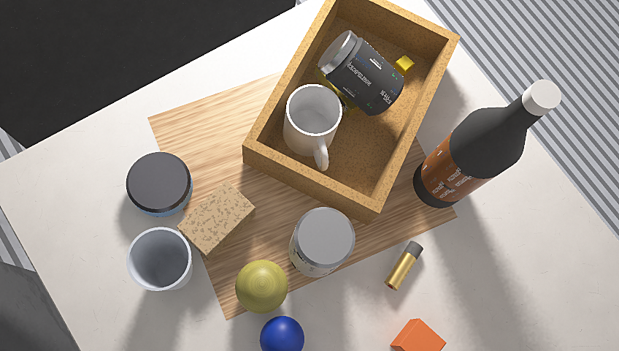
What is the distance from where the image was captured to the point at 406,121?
0.796 m

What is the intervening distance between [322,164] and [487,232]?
26.8cm

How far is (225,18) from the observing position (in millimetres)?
1210

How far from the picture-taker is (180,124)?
0.762 metres

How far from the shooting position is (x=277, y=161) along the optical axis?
2.236 ft

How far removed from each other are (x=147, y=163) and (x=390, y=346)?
1.340ft

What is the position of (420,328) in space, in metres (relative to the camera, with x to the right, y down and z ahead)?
(0.142, 0.195, 0.668)

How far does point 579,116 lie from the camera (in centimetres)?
166.8

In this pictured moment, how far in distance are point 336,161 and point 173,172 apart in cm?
23.2

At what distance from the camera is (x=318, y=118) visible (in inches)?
30.71

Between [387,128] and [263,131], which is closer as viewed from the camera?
[263,131]

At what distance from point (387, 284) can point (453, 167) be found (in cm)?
18.8

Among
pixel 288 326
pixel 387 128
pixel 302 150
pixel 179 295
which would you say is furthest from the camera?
pixel 387 128

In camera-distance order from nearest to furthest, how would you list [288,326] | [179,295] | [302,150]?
1. [288,326]
2. [179,295]
3. [302,150]

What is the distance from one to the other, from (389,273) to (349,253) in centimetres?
13.3

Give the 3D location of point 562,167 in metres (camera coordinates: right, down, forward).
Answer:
(0.777, -0.024, 1.609)

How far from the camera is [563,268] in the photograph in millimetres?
759

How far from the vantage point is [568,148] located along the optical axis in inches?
64.22

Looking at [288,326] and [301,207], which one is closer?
[288,326]

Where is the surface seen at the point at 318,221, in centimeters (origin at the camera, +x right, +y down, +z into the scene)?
(1.1, 5.6, 62.8)

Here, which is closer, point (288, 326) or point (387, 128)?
point (288, 326)

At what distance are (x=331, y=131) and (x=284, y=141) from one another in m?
0.101

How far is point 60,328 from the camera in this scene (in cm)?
112.3
